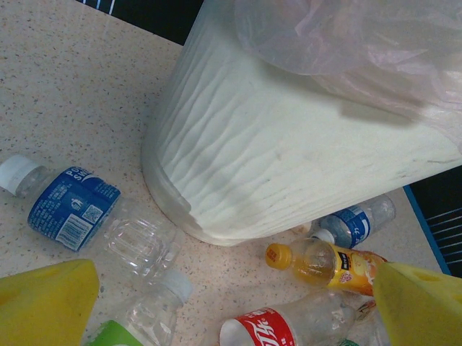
Q: When the wrist drifts right in the image from above the red-label bottle at column 286, row 329, is it going toward or away from the blue-label bottle at column 73, row 205?
A: away from
Q: To set a cup down right next to the green-label bottle at column 138, row 317, which side of the image should it go on, left or right?
A: left
Q: If the red-label bottle at column 286, row 329 were turned to face the blue-label bottle at column 73, row 205, would it be facing to the right or left in the photo?
A: left
Q: Coming at the green-label bottle at column 138, row 317 from the side nearest the gripper: is that from the left or right in the image?
A: right
Q: In the camera view, is neither 'the gripper is right of the orange bottle at column 325, row 263' nor 'the orange bottle at column 325, row 263 is left of the gripper' false?
A: no
